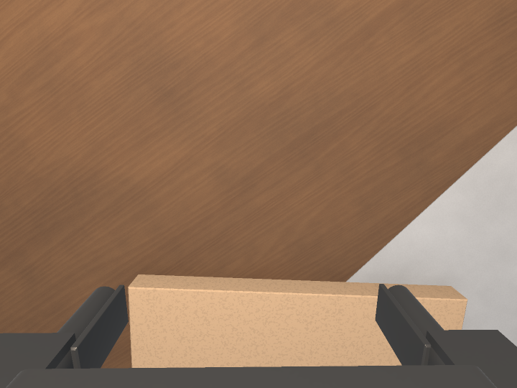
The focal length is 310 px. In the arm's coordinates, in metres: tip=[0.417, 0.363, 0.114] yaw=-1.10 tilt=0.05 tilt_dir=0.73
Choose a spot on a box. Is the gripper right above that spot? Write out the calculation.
Box: at (268, 322)
Where the gripper would land: (254, 214)
Gap right in the image ≈ 0.010 m
Gap up in the image ≈ -0.073 m
Image right, in the arm's axes = (cos(yaw), sin(yaw)) = (cos(-1.10), sin(-1.10)) = (0.454, -0.891)
Image up, in the arm's axes = (-sin(yaw), cos(yaw)) = (0.891, 0.454)
Move = gap right * image right + gap up * image up = 0.010 * (0.454, -0.891) + (-0.073) * (0.891, 0.454) = (-0.061, -0.042) m
Target = tip + move = (0.417, 0.363) + (-0.061, -0.042) = (0.356, 0.321) m
Length of the move = sqrt((-0.061)^2 + (-0.042)^2) = 0.074 m
Lined up (within 0.02 m)? 0.074 >= 0.02, so no
